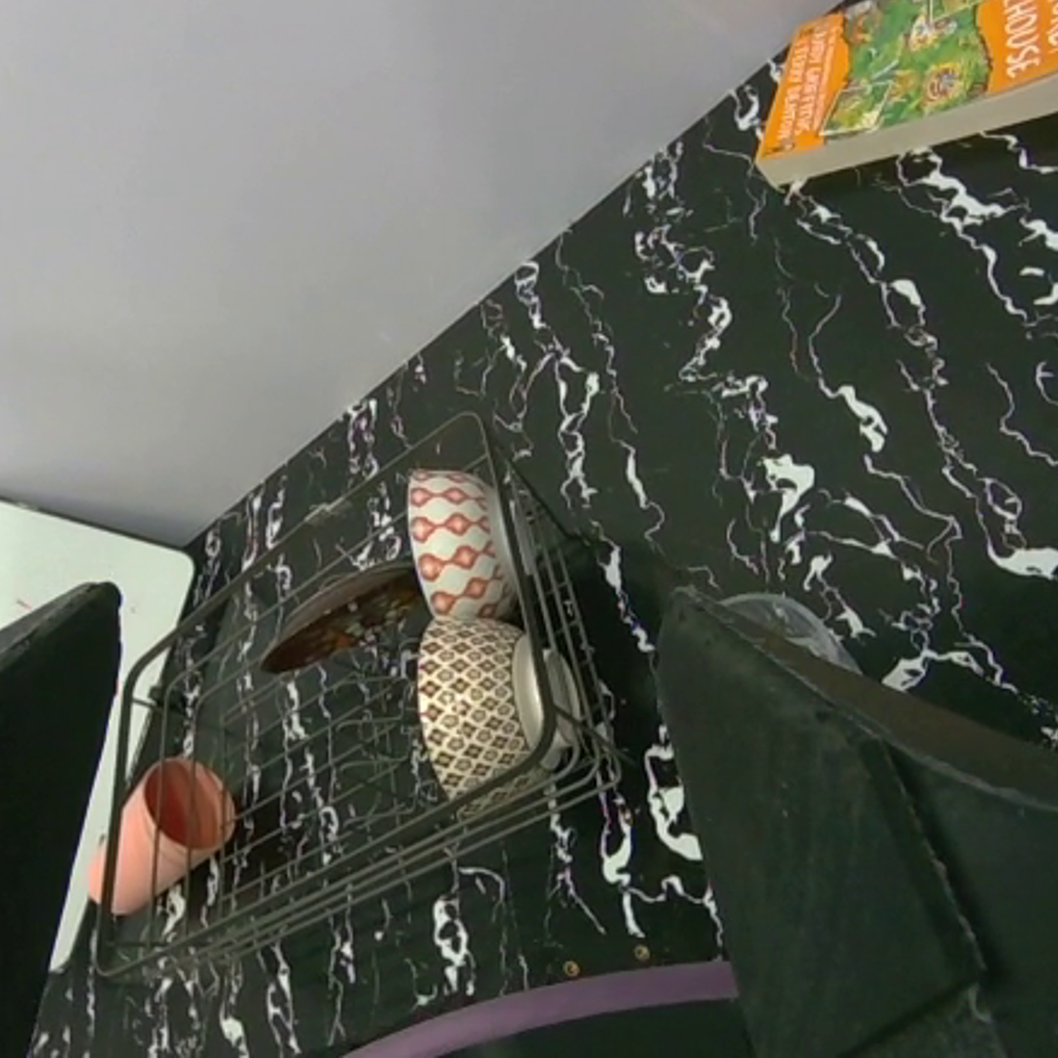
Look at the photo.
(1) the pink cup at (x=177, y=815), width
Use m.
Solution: A gripper closing on the pink cup at (x=177, y=815) needs an opening of about 0.103 meters.
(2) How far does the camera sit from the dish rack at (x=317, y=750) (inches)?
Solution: The camera sees the dish rack at (x=317, y=750) at a depth of 30.0 inches.
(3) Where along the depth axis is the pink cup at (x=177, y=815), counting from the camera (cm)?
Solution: From where the picture was taken, the pink cup at (x=177, y=815) is about 78.4 centimeters away.
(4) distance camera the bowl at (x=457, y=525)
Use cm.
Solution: In this image, the depth of the bowl at (x=457, y=525) is roughly 57.3 centimeters.
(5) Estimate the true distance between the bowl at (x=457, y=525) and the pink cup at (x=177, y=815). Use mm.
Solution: A string stretched from the bowl at (x=457, y=525) to the pink cup at (x=177, y=815) would measure 392 millimeters.
